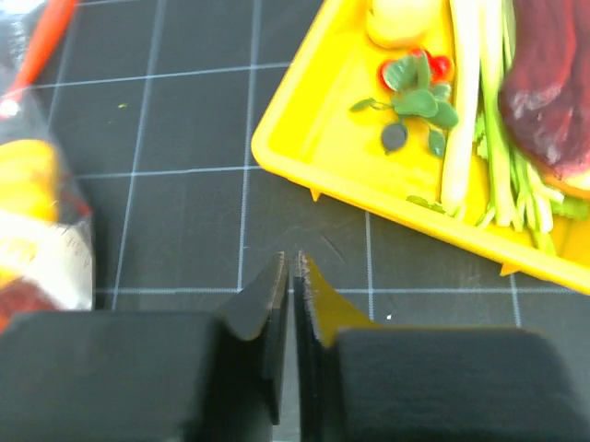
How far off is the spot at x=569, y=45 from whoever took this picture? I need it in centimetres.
Roughly 24.5 cm.
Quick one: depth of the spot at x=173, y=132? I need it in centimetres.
That's 34.2 cm.
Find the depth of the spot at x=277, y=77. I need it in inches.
Close to 13.5 in.
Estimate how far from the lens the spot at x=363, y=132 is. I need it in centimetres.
31.2 cm.
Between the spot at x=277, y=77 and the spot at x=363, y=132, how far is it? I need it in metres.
Around 0.101 m.
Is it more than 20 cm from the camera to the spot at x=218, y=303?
Yes.
